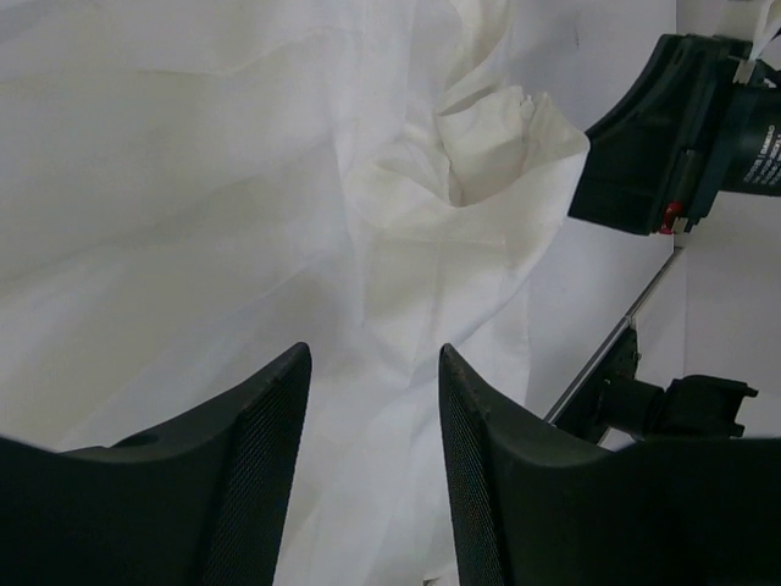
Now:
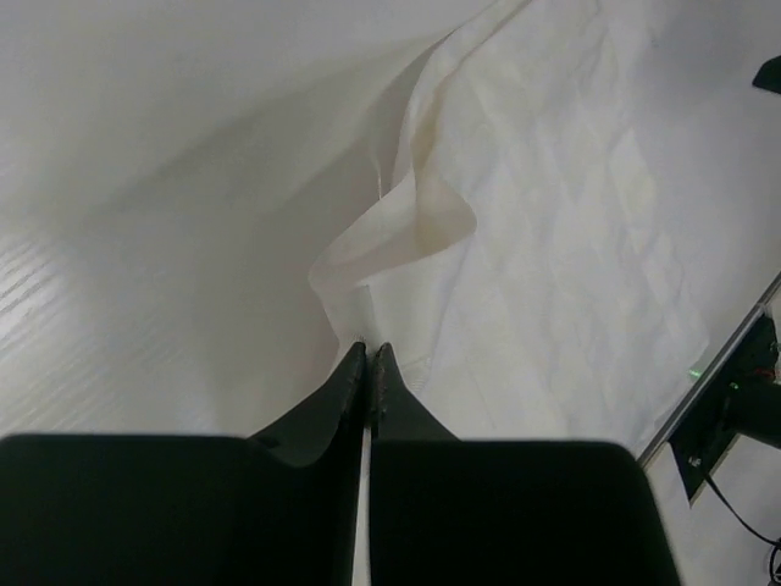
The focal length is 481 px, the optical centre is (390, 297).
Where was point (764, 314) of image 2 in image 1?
[630, 326]
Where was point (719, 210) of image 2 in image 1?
hidden
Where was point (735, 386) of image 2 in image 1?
[608, 381]
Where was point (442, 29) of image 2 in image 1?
out of view
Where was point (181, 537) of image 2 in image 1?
on the gripper
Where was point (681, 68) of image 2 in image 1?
[591, 78]
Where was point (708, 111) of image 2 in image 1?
hidden
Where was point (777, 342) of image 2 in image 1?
[638, 351]
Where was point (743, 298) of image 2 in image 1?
[616, 306]
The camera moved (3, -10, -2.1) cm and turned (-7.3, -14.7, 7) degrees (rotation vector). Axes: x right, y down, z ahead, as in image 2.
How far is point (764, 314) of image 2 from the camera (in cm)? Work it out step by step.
In image 1: (630, 326)
Lens distortion: small
Without the rotation = (630, 326) rotated by (7.3, 14.7, -7) degrees = (811, 220)
Shift in y = 220 - 314 = -94 px
Pixels from centre = 220 - 297 = -77 px
Depth = (focal length * move down - pixels from centre * move ahead) / shift = (481 * (-10) - (-77) * (-2.1)) / (-94) = (-4810 - 161.7) / (-94) = -4971.7 / (-94) = 52.9 cm
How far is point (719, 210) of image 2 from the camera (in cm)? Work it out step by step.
In image 1: hidden, so can't triangulate
Depth ~ 44.2 cm
